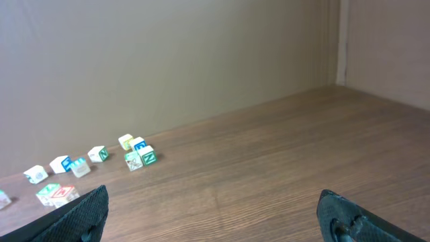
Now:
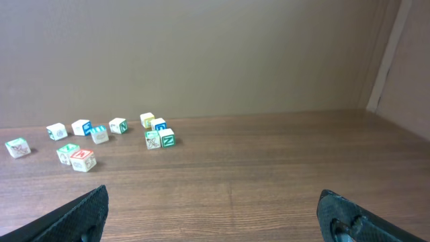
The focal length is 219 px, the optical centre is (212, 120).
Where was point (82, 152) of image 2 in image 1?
[63, 190]
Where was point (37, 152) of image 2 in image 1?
[18, 201]
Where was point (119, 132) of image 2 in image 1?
[100, 160]
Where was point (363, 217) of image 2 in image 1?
on the gripper
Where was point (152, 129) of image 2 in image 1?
[133, 150]
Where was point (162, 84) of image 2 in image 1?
[134, 103]
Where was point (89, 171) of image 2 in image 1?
hidden
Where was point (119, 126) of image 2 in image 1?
[99, 155]
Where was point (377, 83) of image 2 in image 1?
[340, 57]
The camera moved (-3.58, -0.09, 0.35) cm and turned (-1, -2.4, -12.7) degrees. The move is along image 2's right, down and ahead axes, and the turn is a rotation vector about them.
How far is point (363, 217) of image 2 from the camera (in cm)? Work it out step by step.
Match in image 1: it moves with the camera, so can't triangulate
Depth by eye ≈ 6.8 cm
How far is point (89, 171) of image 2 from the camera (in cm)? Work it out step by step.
Match in image 1: hidden, so can't triangulate
Depth by eye ≈ 41.6 cm
